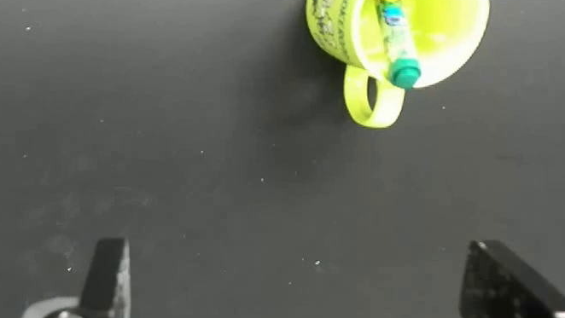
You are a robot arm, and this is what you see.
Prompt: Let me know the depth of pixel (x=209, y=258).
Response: ~52.7 centimetres

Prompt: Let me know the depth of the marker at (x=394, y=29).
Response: ~42.0 centimetres

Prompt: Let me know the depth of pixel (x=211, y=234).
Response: ~52.0 centimetres

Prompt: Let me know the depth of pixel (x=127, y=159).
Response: ~48.0 centimetres

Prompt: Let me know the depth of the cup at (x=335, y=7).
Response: ~42.4 centimetres

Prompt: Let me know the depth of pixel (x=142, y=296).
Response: ~52.0 centimetres

